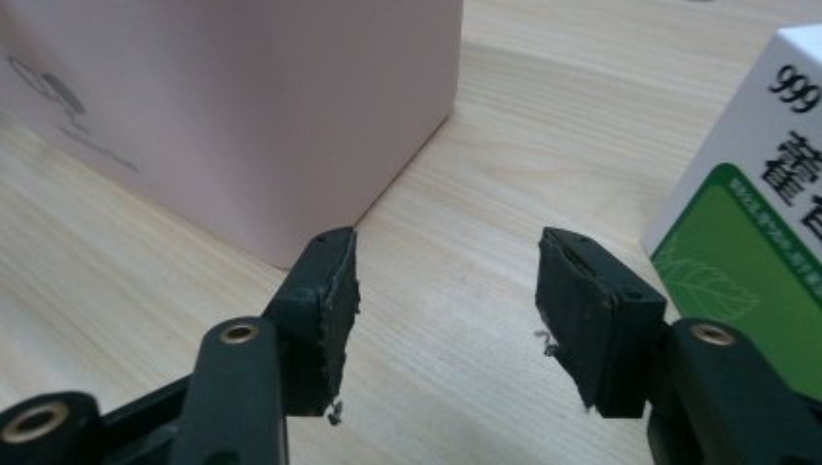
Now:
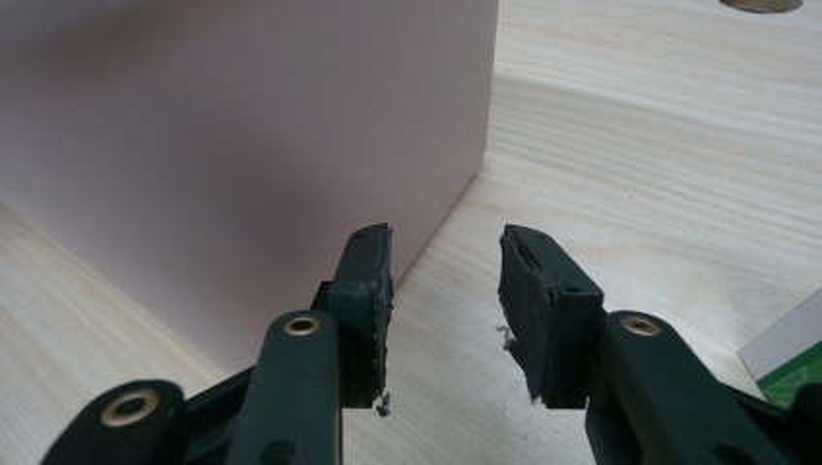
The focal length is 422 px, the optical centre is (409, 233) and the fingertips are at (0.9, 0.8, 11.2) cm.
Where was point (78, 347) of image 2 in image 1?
[118, 242]
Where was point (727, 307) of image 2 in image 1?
[636, 211]
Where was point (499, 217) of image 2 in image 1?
[466, 150]
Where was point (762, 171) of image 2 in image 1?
[676, 119]
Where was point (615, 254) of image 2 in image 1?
[556, 176]
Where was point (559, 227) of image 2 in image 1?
[514, 157]
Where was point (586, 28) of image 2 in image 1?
[548, 7]
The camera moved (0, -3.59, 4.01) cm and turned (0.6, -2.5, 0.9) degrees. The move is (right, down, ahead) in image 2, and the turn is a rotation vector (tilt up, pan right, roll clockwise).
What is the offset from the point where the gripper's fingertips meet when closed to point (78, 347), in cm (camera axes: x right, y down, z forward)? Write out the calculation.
In image 1: (118, 242)
Lens distortion: small
With the camera's turn undone = (118, 242) rotated by (-0.6, 2.5, -0.9) degrees = (145, 250)
Disparity in y = 250 - 347 = -97 px
Pixels from centre = 250 - 233 = 17 px
Depth = (focal length * move down - pixels from centre * move ahead) / disparity = (422 * (-3.59) - 17 * 4.01) / (-97) = (-1514.98 - 68.17) / (-97) = -1583.15 / (-97) = 16.3 cm
Right of the camera ≈ -12.9 cm
Down from the camera ≈ 4.5 cm
Offset = (right, down, depth) - fingertips = (-12.9, 4.5, 16.3) - (0.9, 0.8, 11.2) = (-13.8, 3.7, 5.1) cm
Between the fingers? no
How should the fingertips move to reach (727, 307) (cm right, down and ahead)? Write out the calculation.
In image 1: (636, 211)
Lens distortion: small
With the camera's turn undone = (636, 211) rotated by (-0.6, 2.5, -0.9) degrees = (660, 211)
Disparity in y = 211 - 307 = -96 px
Pixels from centre = 211 - 233 = -22 px
Depth = (focal length * move down - pixels from centre * move ahead) / disparity = (422 * (-3.59) - (-22) * 4.01) / (-96) = (-1514.98 - (-88.22)) / (-96) = -1426.76 / (-96) = 14.9 cm
Right of the camera = (x - centre x) * depth / focal length = (727 - 409) * 14.9 / 422 = 11.2 cm
Down from the camera = (y - centre y) * depth / focal length = (307 - 233) * 14.9 / 422 = 2.6 cm
Offset = (right, down, depth) - fingertips = (11.2, 2.6, 14.9) - (0.9, 0.8, 11.2) = (10.3, 1.8, 3.7) cm
Between the fingers? no
